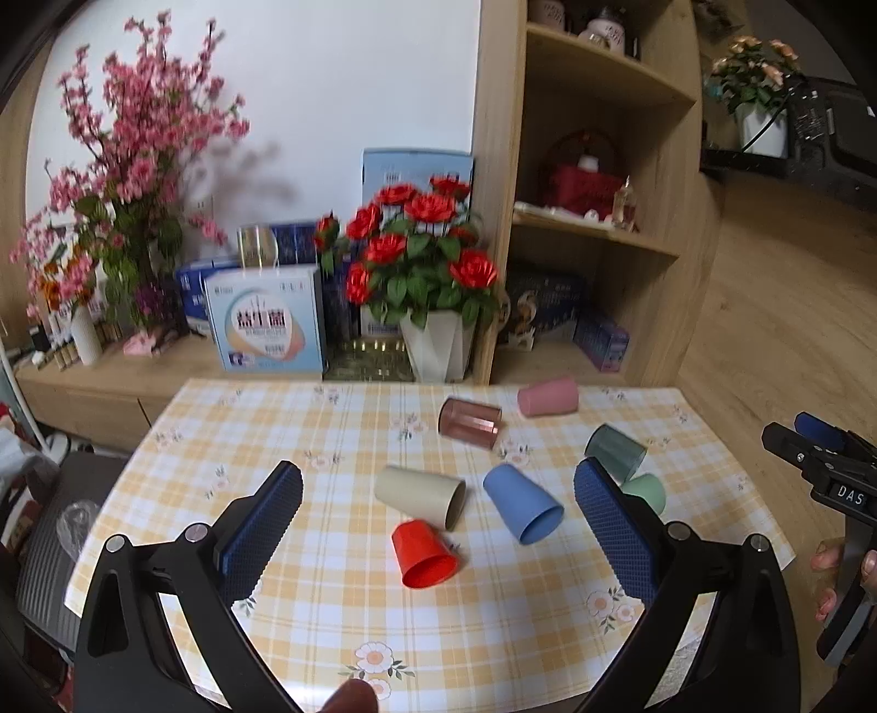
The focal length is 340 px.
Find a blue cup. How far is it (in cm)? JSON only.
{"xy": [531, 513], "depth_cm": 35.8}
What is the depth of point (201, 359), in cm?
77.3
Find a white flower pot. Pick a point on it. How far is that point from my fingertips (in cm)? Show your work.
Where the fingertips would meet: pixel (435, 452), depth ≈ 13.1 cm
White flower pot: pixel (439, 350), depth ≈ 67.5 cm
Ahead = object depth − fingertip depth = 67.5 − 13.1 = 54.4 cm
Right of the fingertips ≈ 0.8 cm
Down from the fingertips ≈ -6.3 cm
Distance = √(ahead² + right² + down²) = √(54.4² + 0.8² + (-6.3)²) = 54.8 cm
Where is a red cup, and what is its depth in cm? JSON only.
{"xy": [431, 555], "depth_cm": 31.0}
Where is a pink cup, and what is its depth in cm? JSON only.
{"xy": [555, 397], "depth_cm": 60.1}
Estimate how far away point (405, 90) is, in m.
0.683
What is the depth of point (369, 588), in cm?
32.3
